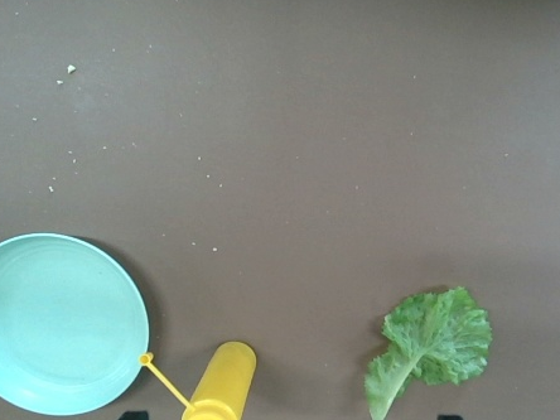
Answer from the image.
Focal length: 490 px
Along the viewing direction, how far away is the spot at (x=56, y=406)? About 21.1 inches.
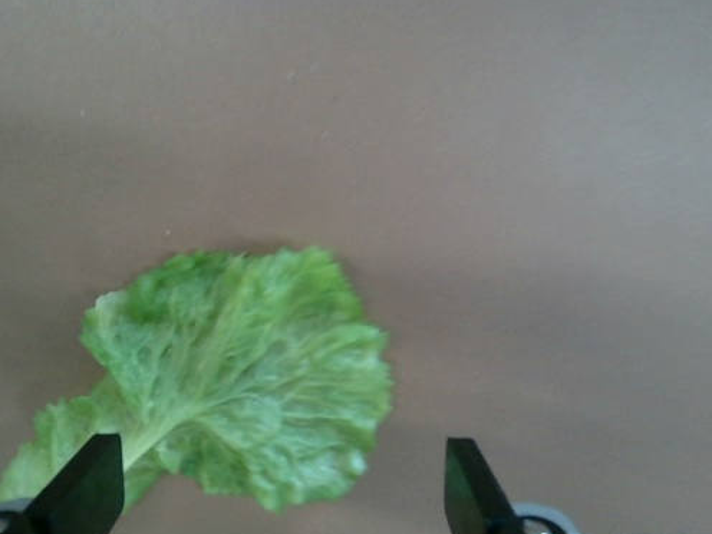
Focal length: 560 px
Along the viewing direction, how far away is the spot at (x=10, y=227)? About 8.1 inches.
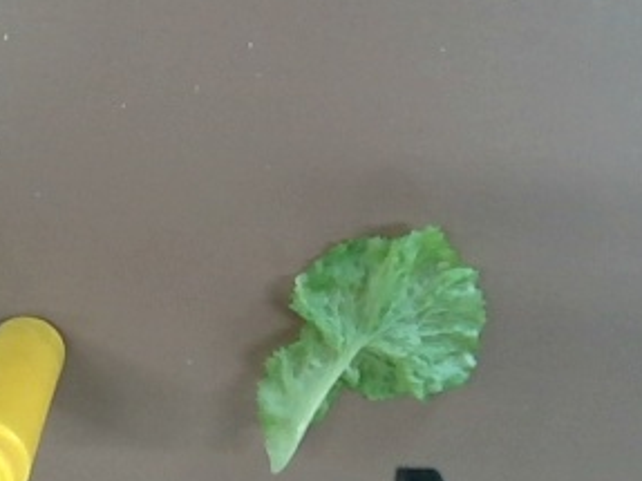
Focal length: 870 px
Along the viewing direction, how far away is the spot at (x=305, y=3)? About 19.4 inches.
